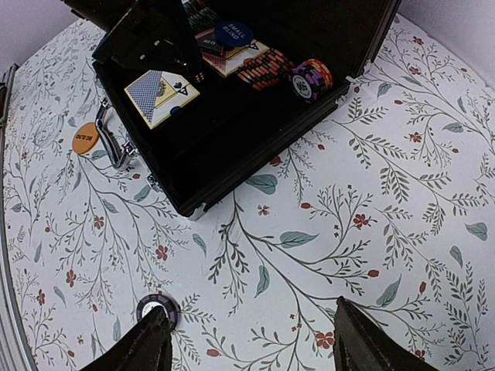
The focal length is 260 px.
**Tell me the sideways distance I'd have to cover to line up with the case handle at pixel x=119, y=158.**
0.150 m to the left

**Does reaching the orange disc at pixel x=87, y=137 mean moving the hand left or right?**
left

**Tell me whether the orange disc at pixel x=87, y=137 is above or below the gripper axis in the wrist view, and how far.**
0.015 m up

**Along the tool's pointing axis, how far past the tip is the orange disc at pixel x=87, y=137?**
0.238 m

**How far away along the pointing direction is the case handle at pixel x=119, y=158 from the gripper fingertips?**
0.205 m

